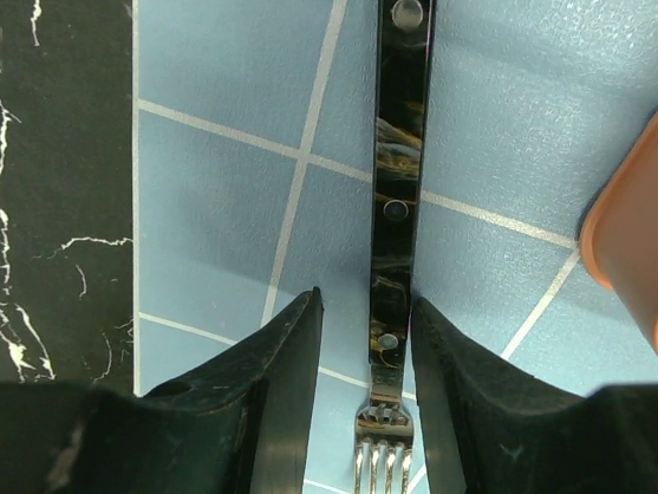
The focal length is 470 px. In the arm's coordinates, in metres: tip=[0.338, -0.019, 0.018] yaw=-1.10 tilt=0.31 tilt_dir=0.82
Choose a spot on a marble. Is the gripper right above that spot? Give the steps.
Marble: pixel (66, 326)
Going straight down, the gripper lands at: (364, 300)
Offset right in the image ≈ -0.119 m
Offset up in the image ≈ -0.028 m
Image right, in the arm's axes = (cos(yaw), sin(yaw)) = (cos(-1.10), sin(-1.10)) = (0.454, -0.891)
Image up, in the arm's axes = (-sin(yaw), cos(yaw)) = (0.891, 0.454)
Move = offset right × image right + offset up × image up = -0.119 × (0.454, -0.891) + (-0.028) × (0.891, 0.454) = (-0.079, 0.093) m
Goal = tip + move = (0.338, -0.019) + (-0.079, 0.093) = (0.259, 0.074) m
Distance to move = √((-0.079)² + 0.093²) = 0.122 m
Lined up (within 0.02 m)? 0.122 ≥ 0.02, so no
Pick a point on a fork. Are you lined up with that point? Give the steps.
Fork: pixel (384, 429)
Going straight down, the gripper lands at: (364, 300)
Offset right in the image ≈ 0.008 m
Offset up in the image ≈ -0.063 m
Image right, in the arm's axes = (cos(yaw), sin(yaw)) = (cos(-1.10), sin(-1.10)) = (0.454, -0.891)
Image up, in the arm's axes = (-sin(yaw), cos(yaw)) = (0.891, 0.454)
Move = offset right × image right + offset up × image up = 0.008 × (0.454, -0.891) + (-0.063) × (0.891, 0.454) = (-0.053, -0.036) m
Goal = tip + move = (0.338, -0.019) + (-0.053, -0.036) = (0.285, -0.055) m
Distance to move = √((-0.053)² + (-0.036)²) = 0.064 m
Lined up (within 0.02 m)? 0.064 ≥ 0.02, so no
